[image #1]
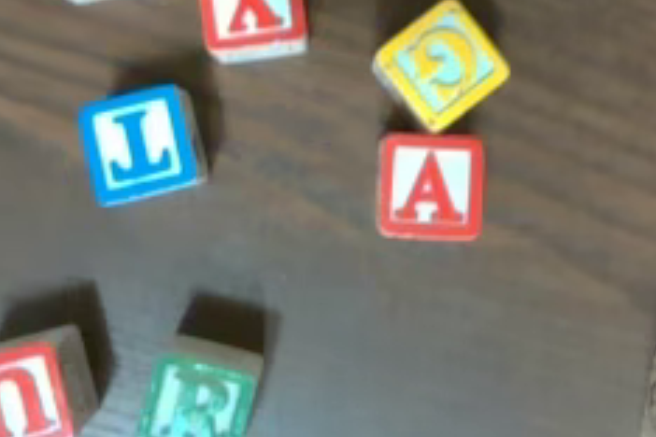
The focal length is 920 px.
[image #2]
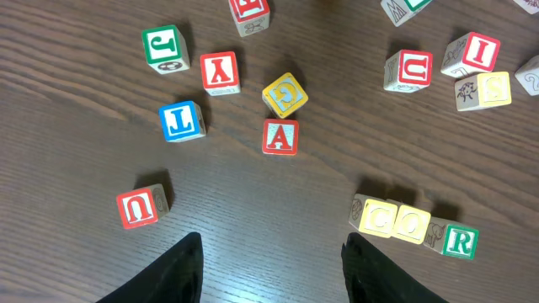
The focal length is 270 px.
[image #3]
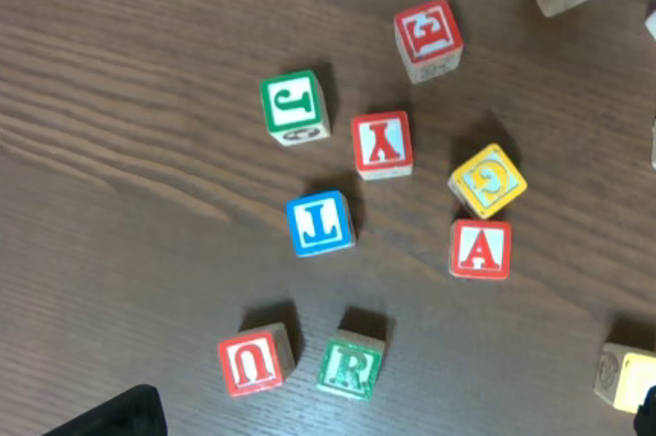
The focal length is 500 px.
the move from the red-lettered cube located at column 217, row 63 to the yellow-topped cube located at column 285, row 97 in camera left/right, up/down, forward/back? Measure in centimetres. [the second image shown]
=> 5.8 centimeters to the right, then 2.8 centimeters down, then 0.3 centimeters forward
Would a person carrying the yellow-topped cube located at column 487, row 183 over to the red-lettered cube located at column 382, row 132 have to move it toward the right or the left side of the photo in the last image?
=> left
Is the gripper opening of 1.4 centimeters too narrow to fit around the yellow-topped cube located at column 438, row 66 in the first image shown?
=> yes
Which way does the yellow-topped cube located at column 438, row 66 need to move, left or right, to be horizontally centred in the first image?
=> left
